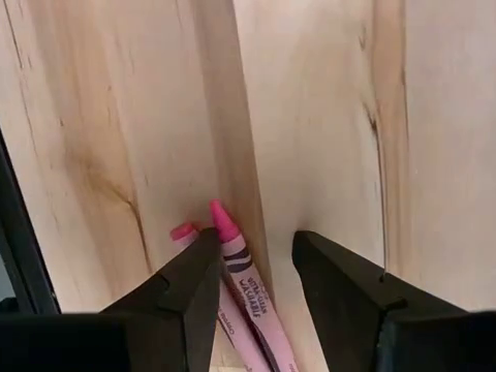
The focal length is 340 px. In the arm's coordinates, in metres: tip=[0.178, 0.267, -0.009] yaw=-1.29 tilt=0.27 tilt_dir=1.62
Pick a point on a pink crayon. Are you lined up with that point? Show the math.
Pink crayon: pixel (248, 289)
Going straight down, the gripper lands at: (266, 242)
Offset right in the image ≈ -0.004 m
Offset up in the image ≈ -0.013 m
Image right, in the arm's axes = (cos(yaw), sin(yaw)) = (cos(-1.29), sin(-1.29)) = (0.277, -0.961)
Image up, in the arm's axes = (-sin(yaw), cos(yaw)) = (0.961, 0.277)
Move = offset right × image right + offset up × image up = -0.004 × (0.277, -0.961) + (-0.013) × (0.961, 0.277) = (-0.014, 0.000) m
Target = tip + move = (0.178, 0.267) + (-0.014, 0.000) = (0.164, 0.267) m
Length of the move = √((-0.014)² + 0.000²) = 0.014 m
Lined up (within 0.02 m)? 0.014 < 0.02, so yes
